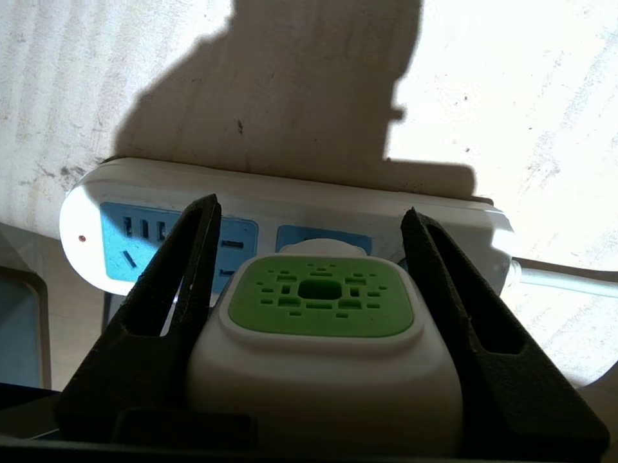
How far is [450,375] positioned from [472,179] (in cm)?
13.3

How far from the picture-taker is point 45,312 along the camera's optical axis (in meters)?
1.17

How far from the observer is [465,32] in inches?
6.48

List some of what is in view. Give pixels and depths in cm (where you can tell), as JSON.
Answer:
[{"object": "power strip", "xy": [262, 213], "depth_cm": 16.5}, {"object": "white cord", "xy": [589, 282]}]

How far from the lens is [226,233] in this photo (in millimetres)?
166

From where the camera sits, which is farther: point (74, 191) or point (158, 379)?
point (74, 191)

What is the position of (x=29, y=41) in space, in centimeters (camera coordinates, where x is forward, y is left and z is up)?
(16.9, 12.0, 8.2)

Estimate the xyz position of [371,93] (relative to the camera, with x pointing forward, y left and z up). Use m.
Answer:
(0.175, -0.025, 0.057)

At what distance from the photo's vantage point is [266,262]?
9.7cm

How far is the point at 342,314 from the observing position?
0.08 meters

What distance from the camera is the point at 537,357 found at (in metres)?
0.08

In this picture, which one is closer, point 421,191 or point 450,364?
point 450,364

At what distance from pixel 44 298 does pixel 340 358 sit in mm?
1342

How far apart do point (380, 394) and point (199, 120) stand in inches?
5.80

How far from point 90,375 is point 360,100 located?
0.15 m

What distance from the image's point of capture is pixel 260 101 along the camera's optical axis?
17.7cm

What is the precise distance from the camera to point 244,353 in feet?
0.24
